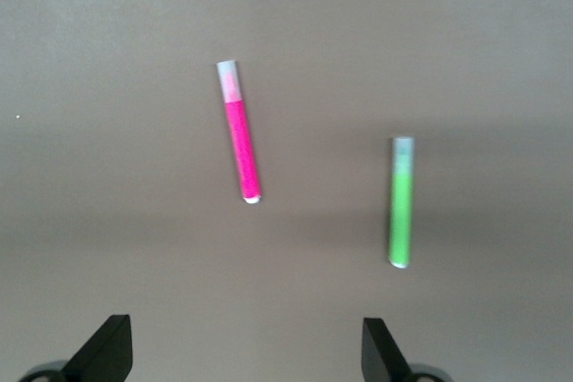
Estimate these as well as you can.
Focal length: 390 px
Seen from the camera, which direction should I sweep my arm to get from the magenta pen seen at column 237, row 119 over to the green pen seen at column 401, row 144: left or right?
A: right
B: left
A: right

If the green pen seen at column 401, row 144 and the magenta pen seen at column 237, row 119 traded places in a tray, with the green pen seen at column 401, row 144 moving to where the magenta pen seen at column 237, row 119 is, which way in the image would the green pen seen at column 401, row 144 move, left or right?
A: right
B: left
B: left

